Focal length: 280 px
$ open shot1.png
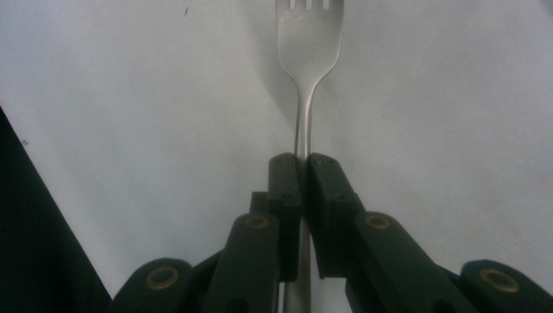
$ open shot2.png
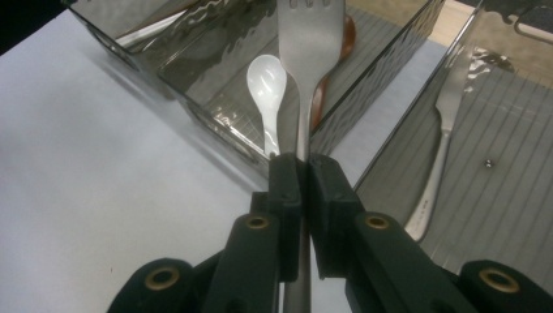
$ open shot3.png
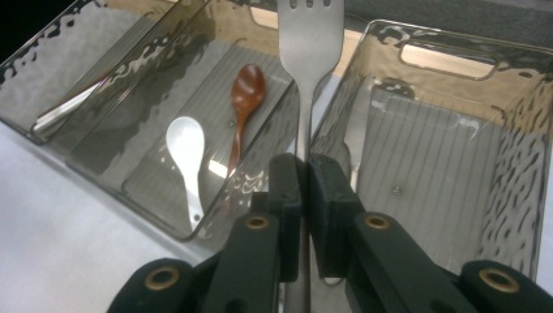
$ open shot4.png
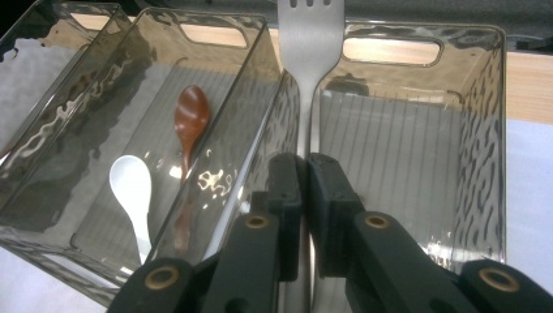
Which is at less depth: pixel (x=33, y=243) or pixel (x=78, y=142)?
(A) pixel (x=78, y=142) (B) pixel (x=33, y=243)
(B) pixel (x=33, y=243)
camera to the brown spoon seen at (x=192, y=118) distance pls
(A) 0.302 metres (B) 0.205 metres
(A) 0.302 metres
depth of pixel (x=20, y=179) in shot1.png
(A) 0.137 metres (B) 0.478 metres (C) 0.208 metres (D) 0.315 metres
(A) 0.137 metres
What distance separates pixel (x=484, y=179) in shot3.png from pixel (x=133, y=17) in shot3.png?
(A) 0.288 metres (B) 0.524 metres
(B) 0.524 metres
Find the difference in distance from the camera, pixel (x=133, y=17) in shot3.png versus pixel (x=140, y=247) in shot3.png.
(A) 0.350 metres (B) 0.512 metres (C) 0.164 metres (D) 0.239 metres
(C) 0.164 metres
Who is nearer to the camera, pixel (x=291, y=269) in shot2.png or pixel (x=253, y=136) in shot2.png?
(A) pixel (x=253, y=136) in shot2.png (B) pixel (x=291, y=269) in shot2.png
(B) pixel (x=291, y=269) in shot2.png
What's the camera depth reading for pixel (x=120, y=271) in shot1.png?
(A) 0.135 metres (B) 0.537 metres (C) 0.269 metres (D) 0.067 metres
(A) 0.135 metres
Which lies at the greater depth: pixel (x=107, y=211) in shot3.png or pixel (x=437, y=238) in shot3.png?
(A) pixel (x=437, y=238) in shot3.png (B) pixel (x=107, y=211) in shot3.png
(B) pixel (x=107, y=211) in shot3.png
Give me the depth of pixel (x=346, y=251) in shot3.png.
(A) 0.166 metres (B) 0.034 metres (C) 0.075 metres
(C) 0.075 metres
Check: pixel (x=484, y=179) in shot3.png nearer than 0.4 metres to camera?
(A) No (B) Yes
(B) Yes
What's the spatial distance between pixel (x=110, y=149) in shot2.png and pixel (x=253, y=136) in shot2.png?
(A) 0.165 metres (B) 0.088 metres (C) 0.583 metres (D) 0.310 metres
(A) 0.165 metres
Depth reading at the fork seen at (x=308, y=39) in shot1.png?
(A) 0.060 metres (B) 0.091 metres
(B) 0.091 metres
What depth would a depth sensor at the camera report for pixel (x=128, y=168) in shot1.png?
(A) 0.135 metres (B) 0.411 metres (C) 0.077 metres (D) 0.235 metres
(A) 0.135 metres
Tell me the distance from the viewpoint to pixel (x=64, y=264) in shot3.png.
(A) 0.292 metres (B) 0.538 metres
(A) 0.292 metres
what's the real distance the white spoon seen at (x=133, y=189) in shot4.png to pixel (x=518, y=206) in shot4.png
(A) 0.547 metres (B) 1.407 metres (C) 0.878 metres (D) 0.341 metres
(D) 0.341 metres
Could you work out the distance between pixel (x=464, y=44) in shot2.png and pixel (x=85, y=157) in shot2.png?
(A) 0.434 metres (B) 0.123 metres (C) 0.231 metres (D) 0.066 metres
(A) 0.434 metres
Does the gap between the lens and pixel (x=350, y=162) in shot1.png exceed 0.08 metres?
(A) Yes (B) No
(A) Yes
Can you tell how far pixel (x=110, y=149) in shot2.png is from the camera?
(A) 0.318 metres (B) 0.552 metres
(A) 0.318 metres
